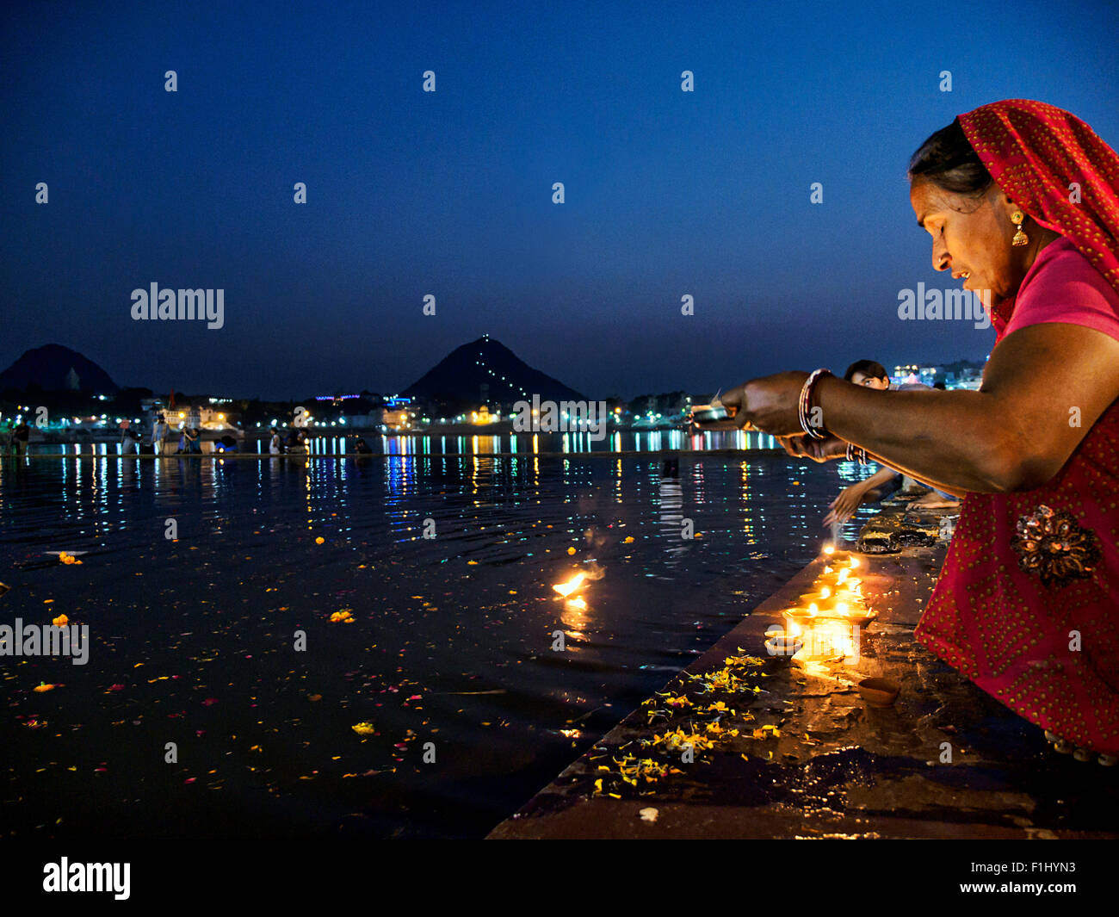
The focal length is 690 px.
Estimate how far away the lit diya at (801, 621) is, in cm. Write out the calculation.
Opposite edges: (782, 614), (819, 614)
Actual span ≈ 20.8 cm
Span in pixels = 819 − 782 = 37 px
Depth = focal length × actual span / span in pixels = 690 × 20.8 / 37 = 387.9 cm
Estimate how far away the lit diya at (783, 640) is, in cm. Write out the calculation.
Opposite edges: (764, 642), (802, 643)
Actual span ≈ 22.5 cm
Span in pixels = √((802 − 764)² + (643 − 642)²) = 38 px
Depth = focal length × actual span / span in pixels = 690 × 22.5 / 38 = 408.6 cm
